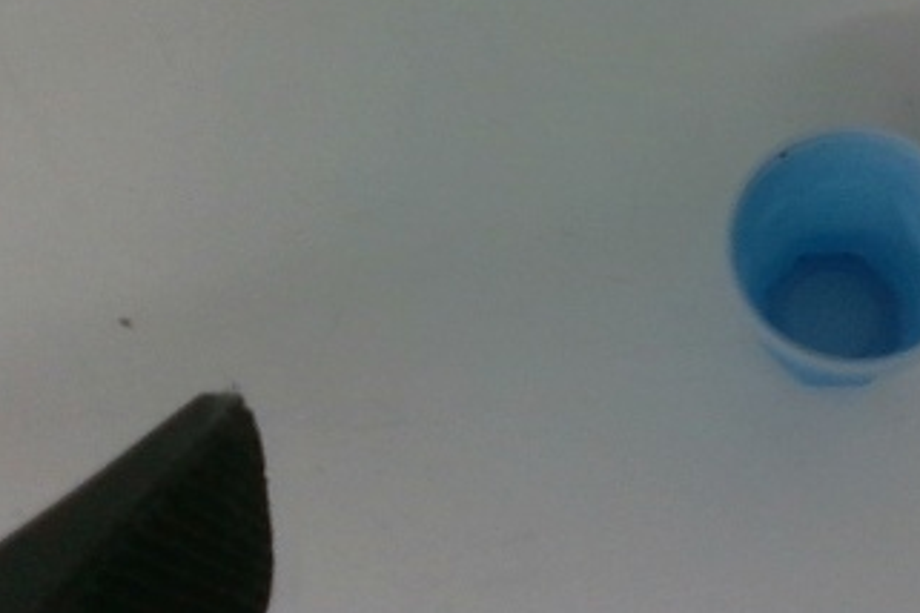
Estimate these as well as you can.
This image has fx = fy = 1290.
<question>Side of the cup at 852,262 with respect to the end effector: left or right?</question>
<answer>right</answer>
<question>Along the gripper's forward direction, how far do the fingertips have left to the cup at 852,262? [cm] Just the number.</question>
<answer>29.1</answer>
